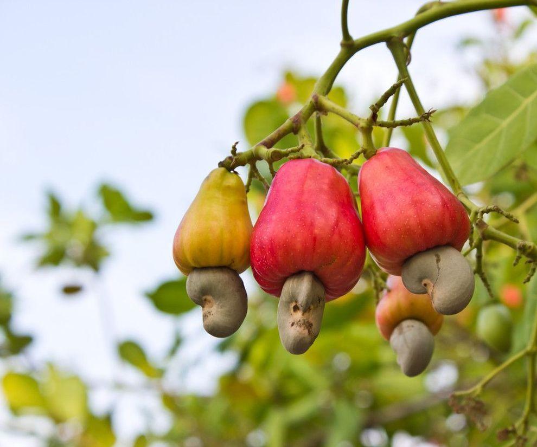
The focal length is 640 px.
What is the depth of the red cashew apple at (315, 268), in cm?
92.5
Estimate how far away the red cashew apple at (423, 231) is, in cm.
92.1
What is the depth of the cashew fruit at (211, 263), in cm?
98.2
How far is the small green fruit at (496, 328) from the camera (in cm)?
171.3
